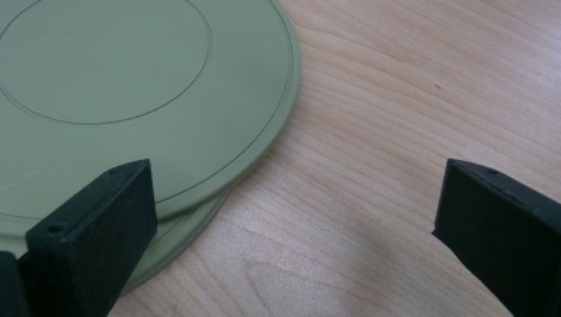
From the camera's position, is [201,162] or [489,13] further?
[489,13]

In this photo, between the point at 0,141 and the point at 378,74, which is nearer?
the point at 0,141

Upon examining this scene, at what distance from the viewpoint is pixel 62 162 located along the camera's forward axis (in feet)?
0.300

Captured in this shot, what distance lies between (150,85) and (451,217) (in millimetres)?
101

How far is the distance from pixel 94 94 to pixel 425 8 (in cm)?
19.0

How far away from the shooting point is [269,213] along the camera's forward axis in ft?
0.393

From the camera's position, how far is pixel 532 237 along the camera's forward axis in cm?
6.4

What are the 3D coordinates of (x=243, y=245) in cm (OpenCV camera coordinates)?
(-1.3, 3.1, 11.3)

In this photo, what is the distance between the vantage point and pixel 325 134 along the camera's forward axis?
0.140 metres

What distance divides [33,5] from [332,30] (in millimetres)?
139

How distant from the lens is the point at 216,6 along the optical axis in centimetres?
14.3

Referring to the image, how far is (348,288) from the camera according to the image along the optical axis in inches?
4.39

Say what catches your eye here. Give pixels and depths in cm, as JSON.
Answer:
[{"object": "top plate", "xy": [105, 69], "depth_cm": 10.9}]

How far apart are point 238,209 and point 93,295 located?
0.062 metres

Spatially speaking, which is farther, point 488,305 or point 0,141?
point 488,305

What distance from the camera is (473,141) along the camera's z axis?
150mm

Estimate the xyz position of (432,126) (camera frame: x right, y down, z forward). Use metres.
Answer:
(0.071, -0.015, 0.151)

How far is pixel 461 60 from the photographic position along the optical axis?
176 mm
